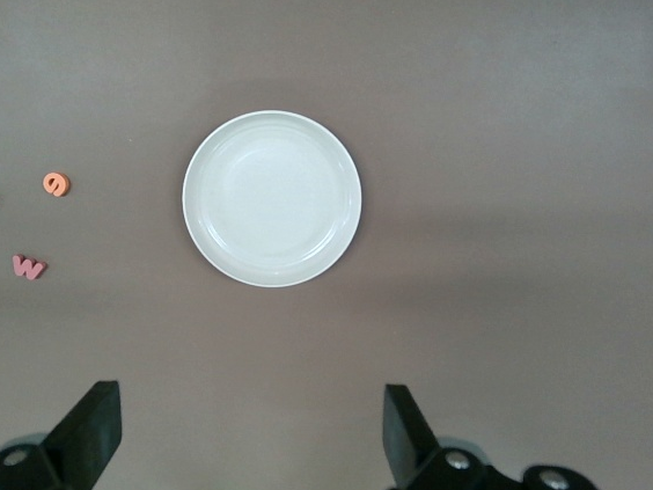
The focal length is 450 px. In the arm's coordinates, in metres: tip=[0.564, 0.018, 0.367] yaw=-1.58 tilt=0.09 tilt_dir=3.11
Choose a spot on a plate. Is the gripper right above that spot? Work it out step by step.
Plate: pixel (271, 189)
Spot straight below the gripper: (273, 218)
Offset right in the picture ≈ -0.002 m
Offset up in the picture ≈ 0.035 m
Picture right, in the arm's axes = (cos(yaw), sin(yaw)) = (cos(-1.58), sin(-1.58)) = (-0.009, -1.000)
Picture up, in the arm's axes = (-sin(yaw), cos(yaw)) = (1.000, -0.009)
Move = offset right · picture right + offset up · picture up = -0.002 · (-0.009, -1.000) + 0.035 · (1.000, -0.009) = (0.035, 0.002) m
Goal = tip + move = (0.564, 0.018) + (0.035, 0.002) = (0.599, 0.020) m
Distance to move = √(0.035² + 0.002²) = 0.035 m
Lined up (within 0.02 m)? 0.035 ≥ 0.02, so no
